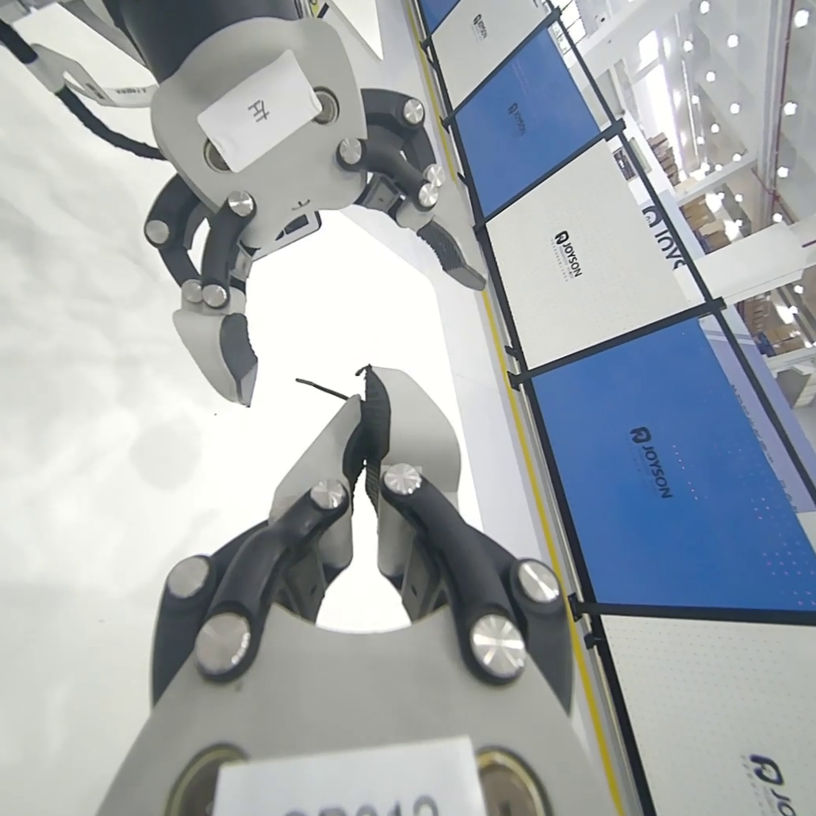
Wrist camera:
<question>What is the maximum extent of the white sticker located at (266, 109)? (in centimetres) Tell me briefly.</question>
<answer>Judging from the image, the white sticker located at (266, 109) is about 3.8 cm long.</answer>
